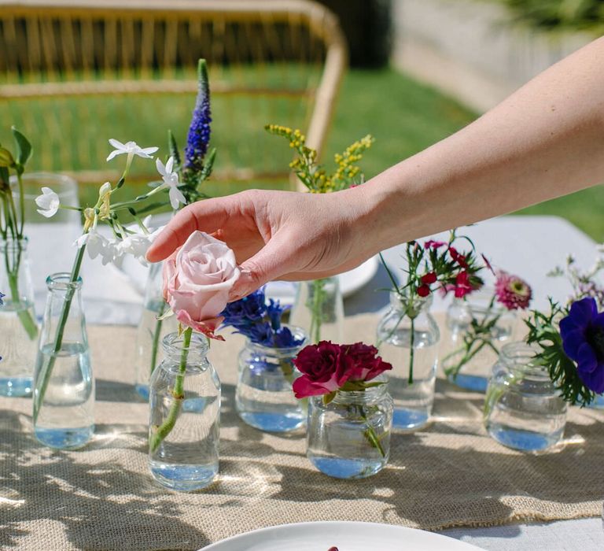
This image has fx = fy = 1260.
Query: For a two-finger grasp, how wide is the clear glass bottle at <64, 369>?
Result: 4.4 cm.
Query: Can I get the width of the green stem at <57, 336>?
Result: 0.6 cm.
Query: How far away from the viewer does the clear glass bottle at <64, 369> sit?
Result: 101.6 cm.
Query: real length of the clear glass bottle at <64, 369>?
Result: 14.1 cm.
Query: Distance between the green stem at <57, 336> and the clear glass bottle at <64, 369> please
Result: 2.9 cm.
